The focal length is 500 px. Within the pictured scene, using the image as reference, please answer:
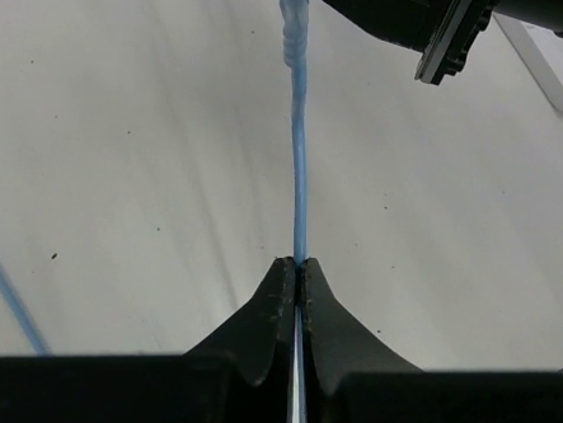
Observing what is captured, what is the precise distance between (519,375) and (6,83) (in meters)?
0.317

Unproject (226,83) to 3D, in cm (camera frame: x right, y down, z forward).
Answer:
(-3.7, -8.8, 34.1)

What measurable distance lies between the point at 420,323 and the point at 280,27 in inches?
9.41

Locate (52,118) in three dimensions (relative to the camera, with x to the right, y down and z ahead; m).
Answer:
(-0.132, -0.054, 0.287)

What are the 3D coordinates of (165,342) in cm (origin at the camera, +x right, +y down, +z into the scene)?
(-6.2, 7.0, 26.7)

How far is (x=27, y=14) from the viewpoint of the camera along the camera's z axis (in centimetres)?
30.4

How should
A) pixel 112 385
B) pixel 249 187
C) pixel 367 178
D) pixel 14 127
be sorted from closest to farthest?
1. pixel 112 385
2. pixel 14 127
3. pixel 249 187
4. pixel 367 178

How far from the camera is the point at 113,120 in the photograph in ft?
0.987

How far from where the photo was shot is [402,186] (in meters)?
0.366

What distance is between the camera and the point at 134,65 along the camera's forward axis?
31.9cm

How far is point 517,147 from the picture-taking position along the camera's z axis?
43.0 cm

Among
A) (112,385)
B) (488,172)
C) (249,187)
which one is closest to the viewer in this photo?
(112,385)

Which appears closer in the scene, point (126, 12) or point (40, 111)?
point (40, 111)

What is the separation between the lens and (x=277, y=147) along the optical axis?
0.337 m

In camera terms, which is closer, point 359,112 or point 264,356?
point 264,356

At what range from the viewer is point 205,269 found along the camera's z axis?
0.289 m

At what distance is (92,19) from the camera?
31.9cm

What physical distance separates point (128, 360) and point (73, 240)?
25.5 centimetres

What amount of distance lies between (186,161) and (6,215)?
0.336ft

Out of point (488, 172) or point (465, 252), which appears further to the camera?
point (488, 172)

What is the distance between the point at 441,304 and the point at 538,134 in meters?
0.212

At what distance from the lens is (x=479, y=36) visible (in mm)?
466

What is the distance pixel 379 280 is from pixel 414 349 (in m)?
0.050
